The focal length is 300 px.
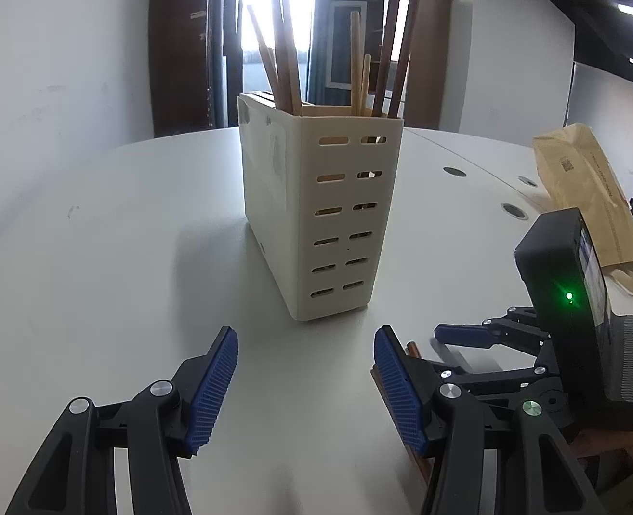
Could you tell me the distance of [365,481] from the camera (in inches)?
5.55

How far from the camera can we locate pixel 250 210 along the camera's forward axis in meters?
0.345

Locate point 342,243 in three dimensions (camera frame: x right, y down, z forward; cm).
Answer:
(1.9, -1.0, 21.2)

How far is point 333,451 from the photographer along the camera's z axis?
159 mm

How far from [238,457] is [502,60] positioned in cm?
282.9

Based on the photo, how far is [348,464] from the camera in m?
0.151

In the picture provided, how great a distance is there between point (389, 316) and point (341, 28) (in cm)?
316.6

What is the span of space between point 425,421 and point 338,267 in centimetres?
16.0

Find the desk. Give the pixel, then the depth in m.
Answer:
(108, 256), 0.305 m

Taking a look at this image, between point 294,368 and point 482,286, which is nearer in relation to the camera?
point 294,368

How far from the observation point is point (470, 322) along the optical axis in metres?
0.253

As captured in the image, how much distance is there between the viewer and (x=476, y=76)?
175.4 cm

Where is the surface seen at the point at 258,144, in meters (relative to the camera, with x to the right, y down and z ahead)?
(-0.049, -0.098, 0.241)

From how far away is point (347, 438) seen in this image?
0.166 meters

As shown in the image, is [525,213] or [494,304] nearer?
[494,304]

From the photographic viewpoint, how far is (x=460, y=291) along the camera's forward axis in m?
0.289

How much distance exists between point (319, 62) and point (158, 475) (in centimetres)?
329.8

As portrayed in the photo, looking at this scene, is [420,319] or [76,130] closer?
[420,319]
